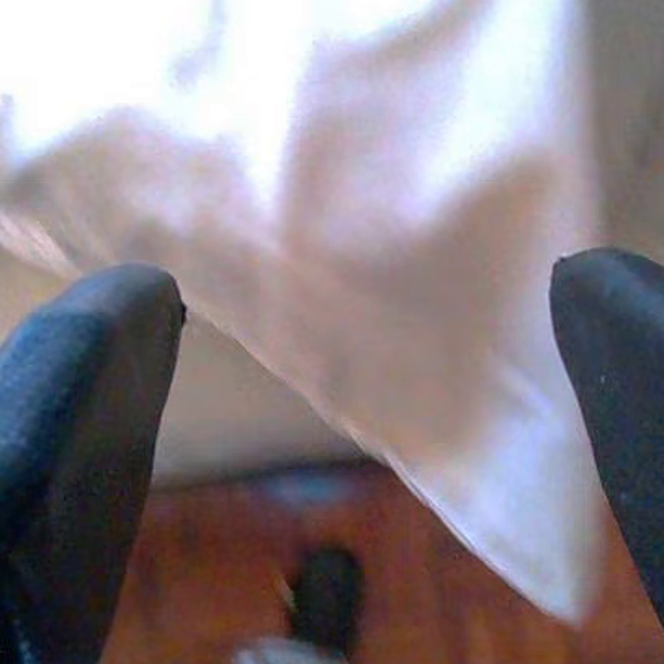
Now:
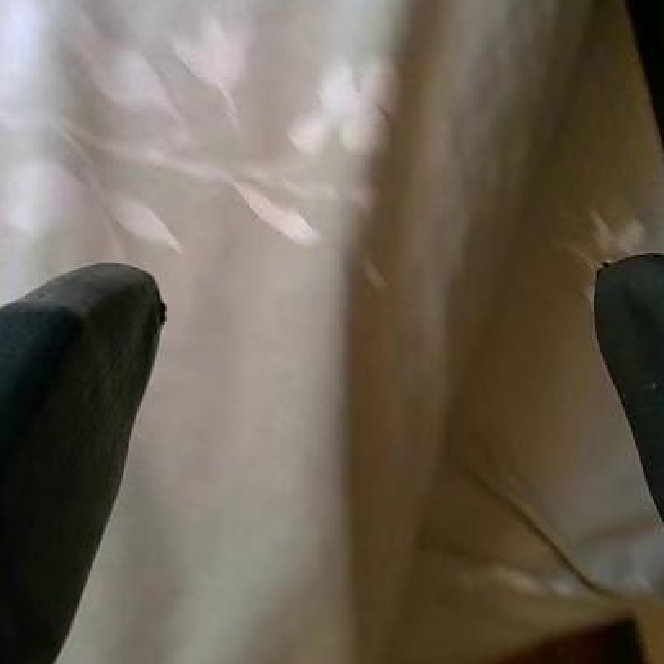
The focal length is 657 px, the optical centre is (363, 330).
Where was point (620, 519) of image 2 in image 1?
out of view
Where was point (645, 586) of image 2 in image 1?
out of view
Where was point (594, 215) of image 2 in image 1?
out of view
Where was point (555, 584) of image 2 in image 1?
out of view
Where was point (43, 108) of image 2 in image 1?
out of view
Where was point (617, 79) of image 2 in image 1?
out of view
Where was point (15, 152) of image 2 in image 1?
out of view
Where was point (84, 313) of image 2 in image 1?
on the gripper
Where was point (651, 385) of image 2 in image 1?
on the gripper
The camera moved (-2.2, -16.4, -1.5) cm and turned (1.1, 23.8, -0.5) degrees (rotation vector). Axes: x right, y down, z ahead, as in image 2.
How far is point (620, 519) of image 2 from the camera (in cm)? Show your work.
Same point in image 1: out of view, so can't triangulate
Depth ≈ 36.5 cm
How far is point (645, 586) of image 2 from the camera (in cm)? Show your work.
Same point in image 1: out of view, so can't triangulate
Depth ≈ 36.7 cm
